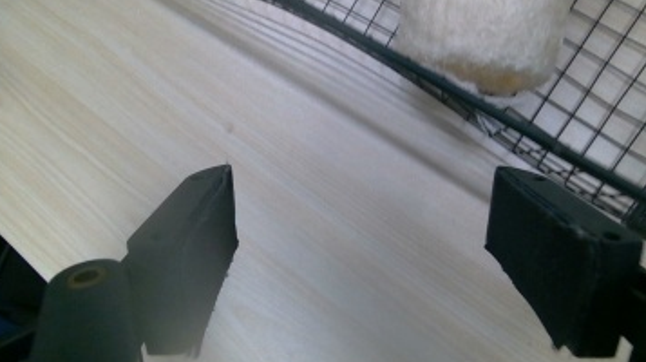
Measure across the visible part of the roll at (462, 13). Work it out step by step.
Real size ≈ 5.8 cm
Edge pixels: (399, 6), (565, 26)
Apparent size = √((565 − 399)² + (26 − 6)²) = 167 px
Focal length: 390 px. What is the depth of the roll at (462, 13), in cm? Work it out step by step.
Distance = focal length × real size / apparent size = 390 × 5.8 / 167 = 13.5 cm
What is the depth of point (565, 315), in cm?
7.3
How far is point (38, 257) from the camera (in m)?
0.254
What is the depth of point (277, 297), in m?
0.208
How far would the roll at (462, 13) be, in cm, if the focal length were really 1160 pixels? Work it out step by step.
Distance = focal length × real size / apparent size = 1160 × 5.8 / 167 = 40.3 cm
